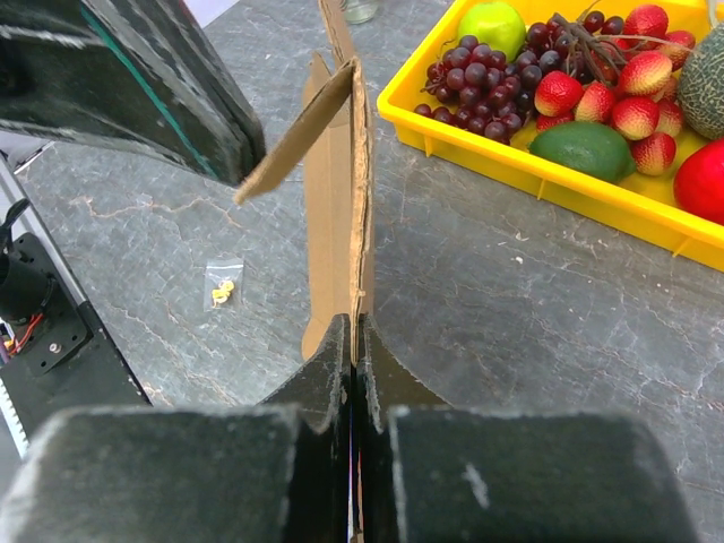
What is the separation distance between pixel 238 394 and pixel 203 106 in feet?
1.218

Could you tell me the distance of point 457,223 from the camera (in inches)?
17.59

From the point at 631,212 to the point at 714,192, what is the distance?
0.207 ft

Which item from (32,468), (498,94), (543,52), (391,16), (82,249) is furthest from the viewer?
(391,16)

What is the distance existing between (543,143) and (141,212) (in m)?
0.462

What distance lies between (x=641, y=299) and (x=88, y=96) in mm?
419

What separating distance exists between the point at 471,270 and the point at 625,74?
0.215 m

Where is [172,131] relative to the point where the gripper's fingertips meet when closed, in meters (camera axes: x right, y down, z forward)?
(-0.038, -0.048, -0.055)

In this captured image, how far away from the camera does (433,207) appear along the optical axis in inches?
18.11

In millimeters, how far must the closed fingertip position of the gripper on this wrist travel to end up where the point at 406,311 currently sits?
274

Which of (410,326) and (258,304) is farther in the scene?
(258,304)

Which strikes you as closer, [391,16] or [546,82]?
[546,82]

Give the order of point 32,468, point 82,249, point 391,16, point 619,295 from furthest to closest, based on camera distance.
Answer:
point 391,16, point 82,249, point 619,295, point 32,468

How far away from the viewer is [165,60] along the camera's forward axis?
0.086 metres

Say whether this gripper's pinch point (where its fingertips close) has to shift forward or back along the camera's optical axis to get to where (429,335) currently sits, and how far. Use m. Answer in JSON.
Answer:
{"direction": "forward", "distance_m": 0.255}

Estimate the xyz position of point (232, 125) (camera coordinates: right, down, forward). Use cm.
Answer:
(-2.7, -3.1, 9.3)

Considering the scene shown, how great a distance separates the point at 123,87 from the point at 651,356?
1.335 feet

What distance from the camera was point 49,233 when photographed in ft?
1.839

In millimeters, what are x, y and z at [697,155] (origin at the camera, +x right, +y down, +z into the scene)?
(281, -97, 364)

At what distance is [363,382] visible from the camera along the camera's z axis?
0.297ft

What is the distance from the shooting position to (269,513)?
3.0cm

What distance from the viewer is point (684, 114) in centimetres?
40.1

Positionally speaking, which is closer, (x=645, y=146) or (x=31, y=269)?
(x=645, y=146)

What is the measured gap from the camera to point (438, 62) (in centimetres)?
47.1

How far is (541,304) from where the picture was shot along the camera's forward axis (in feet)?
1.296

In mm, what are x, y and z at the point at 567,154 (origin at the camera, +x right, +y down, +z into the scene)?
(183, -104, 389)

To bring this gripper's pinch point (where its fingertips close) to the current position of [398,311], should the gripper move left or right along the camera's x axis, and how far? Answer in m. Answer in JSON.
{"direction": "right", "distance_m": 0.039}
